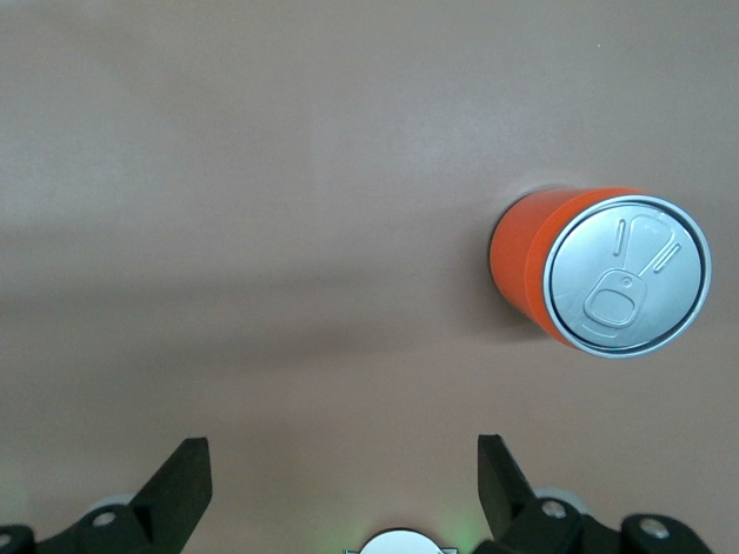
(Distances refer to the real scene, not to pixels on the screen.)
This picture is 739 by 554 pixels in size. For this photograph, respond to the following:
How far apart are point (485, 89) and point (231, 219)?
15.66 inches

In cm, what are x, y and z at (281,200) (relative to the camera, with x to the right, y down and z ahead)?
(-12.5, -10.9, 65.1)

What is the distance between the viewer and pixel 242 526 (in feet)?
2.470

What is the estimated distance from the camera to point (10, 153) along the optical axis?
65.1cm

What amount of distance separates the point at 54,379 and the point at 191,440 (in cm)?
69.4

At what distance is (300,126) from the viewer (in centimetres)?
63.1

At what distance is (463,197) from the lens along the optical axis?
0.641 m

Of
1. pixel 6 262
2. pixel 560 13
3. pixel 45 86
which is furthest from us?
pixel 6 262

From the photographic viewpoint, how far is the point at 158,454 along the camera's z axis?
0.734 meters

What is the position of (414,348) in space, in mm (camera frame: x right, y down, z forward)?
(68, 108, 685)

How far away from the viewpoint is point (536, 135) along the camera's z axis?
0.622 metres

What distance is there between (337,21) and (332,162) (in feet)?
0.604

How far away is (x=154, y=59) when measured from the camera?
2.035 feet

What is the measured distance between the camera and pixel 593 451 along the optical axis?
704 mm

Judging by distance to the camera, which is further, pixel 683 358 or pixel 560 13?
pixel 683 358

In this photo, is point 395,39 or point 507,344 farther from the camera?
point 507,344

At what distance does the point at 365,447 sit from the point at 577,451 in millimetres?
332

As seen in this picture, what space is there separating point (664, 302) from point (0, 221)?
875mm

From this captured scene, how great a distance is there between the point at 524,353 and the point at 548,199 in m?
0.252

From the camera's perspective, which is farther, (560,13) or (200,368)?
(200,368)

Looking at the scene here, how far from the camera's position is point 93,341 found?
27.61 inches

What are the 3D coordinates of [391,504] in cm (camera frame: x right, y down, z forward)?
(3.5, 36.8, 73.4)

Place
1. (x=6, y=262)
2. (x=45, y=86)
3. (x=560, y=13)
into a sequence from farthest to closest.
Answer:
(x=6, y=262), (x=45, y=86), (x=560, y=13)
